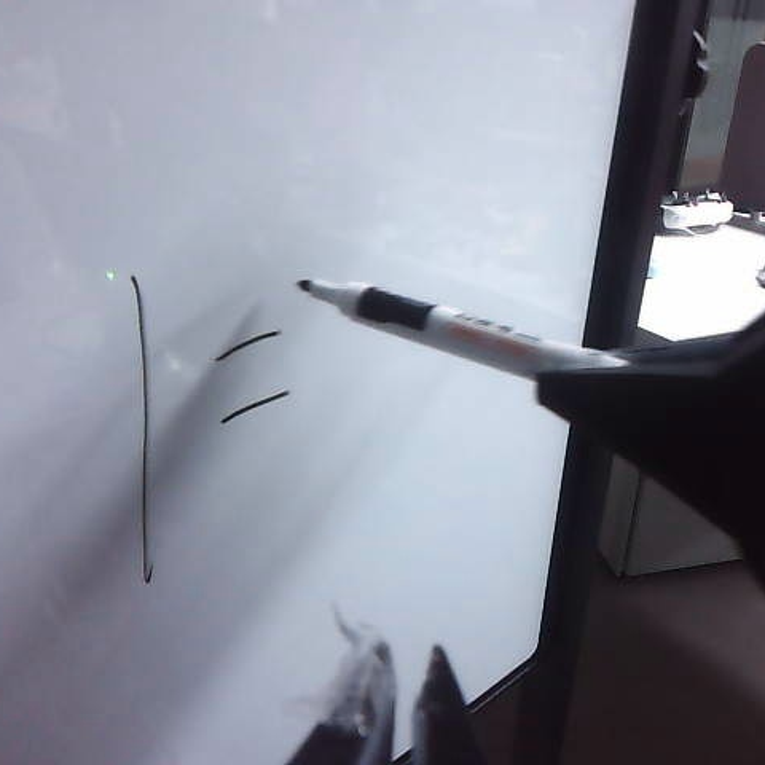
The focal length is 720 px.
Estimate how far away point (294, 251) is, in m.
0.287
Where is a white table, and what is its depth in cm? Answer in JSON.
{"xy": [749, 271], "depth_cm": 124.4}
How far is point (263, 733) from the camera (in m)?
0.380
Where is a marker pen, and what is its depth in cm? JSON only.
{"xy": [462, 333], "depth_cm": 24.5}
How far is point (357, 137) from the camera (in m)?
0.289
